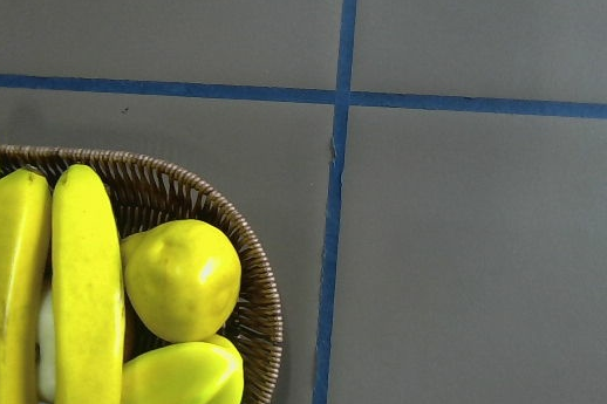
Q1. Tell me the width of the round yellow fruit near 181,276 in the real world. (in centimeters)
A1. about 6.6 centimeters

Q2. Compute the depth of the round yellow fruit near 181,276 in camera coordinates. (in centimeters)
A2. about 30.6 centimeters

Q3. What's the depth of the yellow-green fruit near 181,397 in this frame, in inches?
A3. about 12.4 inches

